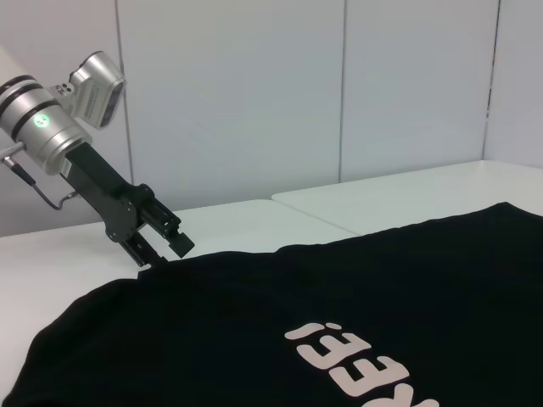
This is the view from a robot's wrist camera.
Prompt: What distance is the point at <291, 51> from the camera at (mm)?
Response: Somewhere near 924 millimetres.

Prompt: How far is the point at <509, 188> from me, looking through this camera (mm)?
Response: It's 957 millimetres away.

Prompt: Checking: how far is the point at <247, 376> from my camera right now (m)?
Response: It's 0.374 metres away.

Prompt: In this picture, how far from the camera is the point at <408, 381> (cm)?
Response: Looks like 36.6 centimetres.

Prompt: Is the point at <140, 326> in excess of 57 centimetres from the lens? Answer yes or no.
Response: no

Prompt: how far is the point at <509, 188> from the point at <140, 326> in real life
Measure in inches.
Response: Looks like 30.0 inches.

